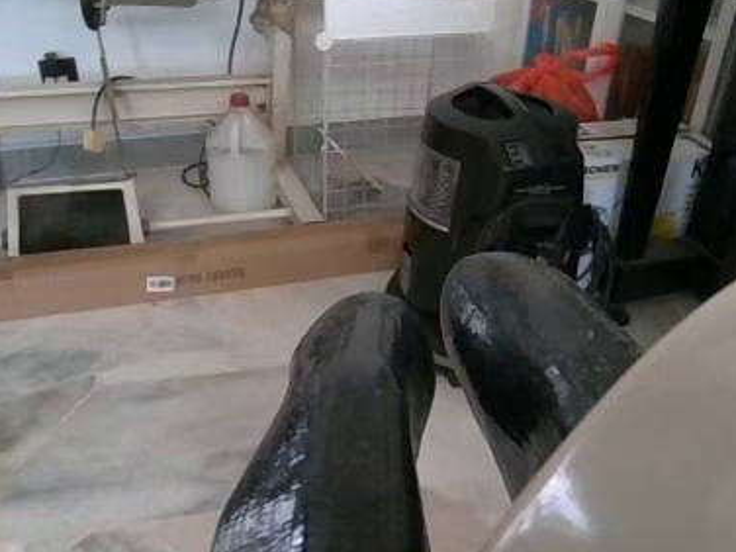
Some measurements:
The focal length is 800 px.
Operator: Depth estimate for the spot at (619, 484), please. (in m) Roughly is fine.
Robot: 0.09 m
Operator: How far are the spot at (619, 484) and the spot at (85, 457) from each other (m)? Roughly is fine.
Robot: 1.13 m
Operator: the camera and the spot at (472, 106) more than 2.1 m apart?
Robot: No
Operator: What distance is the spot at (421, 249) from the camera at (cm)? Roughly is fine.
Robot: 130 cm
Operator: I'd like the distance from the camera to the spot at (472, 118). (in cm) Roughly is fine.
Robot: 122 cm
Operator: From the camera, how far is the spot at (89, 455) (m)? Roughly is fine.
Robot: 1.11 m
